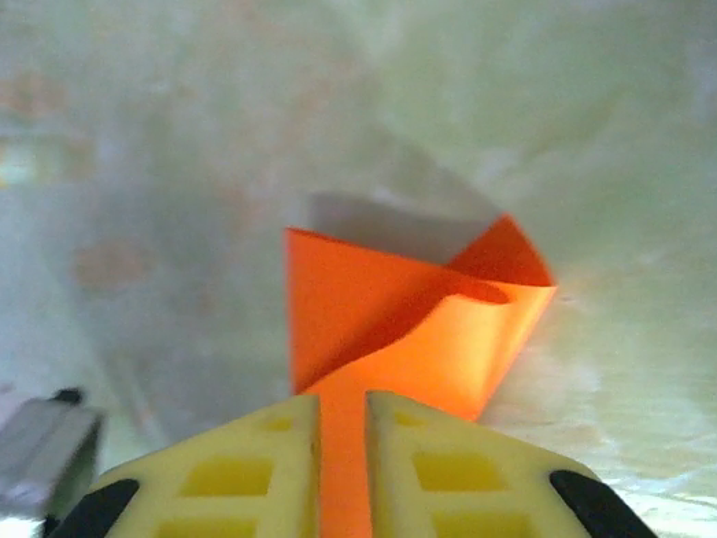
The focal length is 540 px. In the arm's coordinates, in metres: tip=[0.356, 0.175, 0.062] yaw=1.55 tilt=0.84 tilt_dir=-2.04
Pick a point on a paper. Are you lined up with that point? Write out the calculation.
Paper: pixel (431, 332)
Going straight down, the gripper lands at: (486, 345)
Gap right in the picture ~ -0.015 m
Gap up in the picture ~ 0.001 m
Picture right, in the arm's axes = (cos(yaw), sin(yaw)) = (cos(1.55), sin(1.55)) = (0.021, 1.000)
Picture up, in the arm's axes = (-sin(yaw), cos(yaw)) = (-1.000, 0.021)
Move = gap right * picture right + gap up * picture up = -0.015 * (0.021, 1.000) + 0.001 * (-1.000, 0.021) = (-0.001, -0.015) m
Target = tip + move = (0.356, 0.175) + (-0.001, -0.015) = (0.355, 0.160) m
Length of the move = sqrt((-0.001)**2 + (-0.015)**2) = 0.015 m
Lined up (within 0.02 m)? 0.015 < 0.02, so yes
